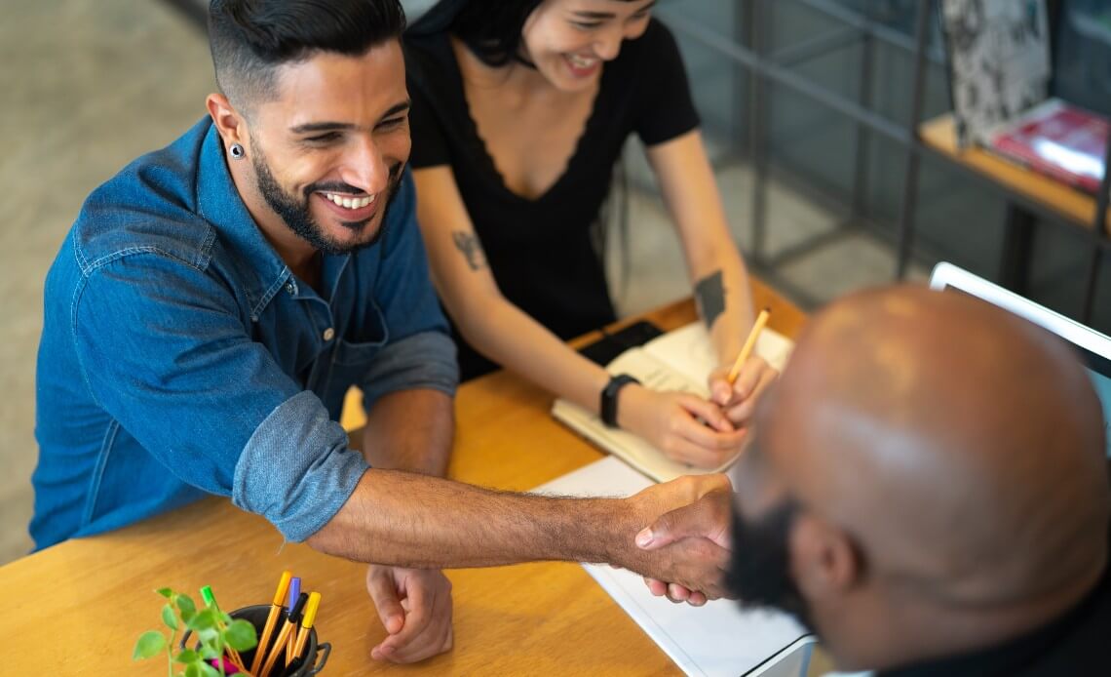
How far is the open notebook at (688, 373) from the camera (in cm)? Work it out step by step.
Edges: (767, 327), (656, 482)
Actual span parallel to the image plane ≈ 27.4 cm
Span in pixels = sqrt((767 - 656)^2 + (482 - 327)^2) = 191 px
Focal length ≈ 1150 px
Depth = focal length * actual span / span in pixels = 1150 * 27.4 / 191 = 165.0 cm
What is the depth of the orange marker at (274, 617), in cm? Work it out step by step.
Edges: (287, 571), (254, 676)
Actual span parallel to the image plane ≈ 10.6 cm
Span in pixels = sqrt((287 - 254)^2 + (676 - 571)^2) = 110 px
Depth = focal length * actual span / span in pixels = 1150 * 10.6 / 110 = 110.8 cm
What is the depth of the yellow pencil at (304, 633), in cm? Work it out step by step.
Edges: (317, 592), (288, 666)
Actual span parallel to the image plane ≈ 7.5 cm
Span in pixels = sqrt((317 - 288)^2 + (666 - 592)^2) = 79 px
Depth = focal length * actual span / span in pixels = 1150 * 7.5 / 79 = 109.2 cm
